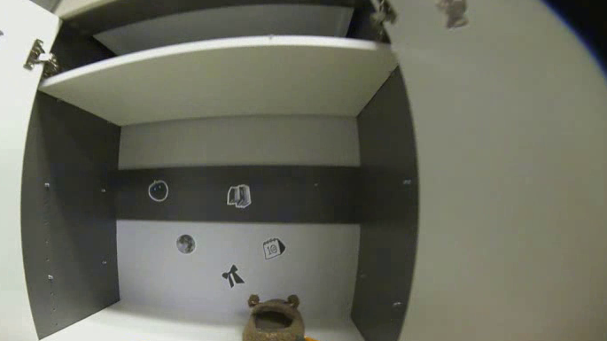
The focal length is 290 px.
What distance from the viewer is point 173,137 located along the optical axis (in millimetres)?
536

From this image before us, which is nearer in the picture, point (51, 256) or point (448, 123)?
point (448, 123)

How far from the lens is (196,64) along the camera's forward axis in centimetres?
33.3

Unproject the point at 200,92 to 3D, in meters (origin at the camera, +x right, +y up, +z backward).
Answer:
(-0.157, 0.150, -0.425)

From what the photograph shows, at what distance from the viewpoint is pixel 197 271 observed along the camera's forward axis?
48.2 centimetres

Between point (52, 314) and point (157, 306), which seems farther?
point (157, 306)

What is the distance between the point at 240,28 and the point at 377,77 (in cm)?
29.2

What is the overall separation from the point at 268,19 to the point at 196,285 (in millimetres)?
608

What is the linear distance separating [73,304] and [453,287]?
0.532m

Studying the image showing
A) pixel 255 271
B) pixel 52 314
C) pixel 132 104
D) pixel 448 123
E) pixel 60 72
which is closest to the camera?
pixel 448 123

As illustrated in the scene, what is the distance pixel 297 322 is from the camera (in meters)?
0.327

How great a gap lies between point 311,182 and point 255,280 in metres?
0.237

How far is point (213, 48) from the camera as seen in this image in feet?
0.992

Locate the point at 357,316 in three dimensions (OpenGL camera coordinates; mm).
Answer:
(118, -292, -451)

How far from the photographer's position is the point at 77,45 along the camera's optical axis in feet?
1.144

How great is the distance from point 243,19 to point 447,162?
0.455 metres

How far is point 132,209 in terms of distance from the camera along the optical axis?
494mm

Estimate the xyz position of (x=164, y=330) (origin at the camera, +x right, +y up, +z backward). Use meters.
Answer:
(-0.219, -0.301, -0.353)

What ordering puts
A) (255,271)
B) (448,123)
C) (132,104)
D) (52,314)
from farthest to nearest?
(255,271), (132,104), (52,314), (448,123)

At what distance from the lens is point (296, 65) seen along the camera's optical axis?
0.364 metres

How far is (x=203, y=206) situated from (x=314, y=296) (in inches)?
11.58

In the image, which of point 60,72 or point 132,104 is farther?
point 132,104

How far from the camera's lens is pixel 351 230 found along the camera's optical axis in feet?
1.733
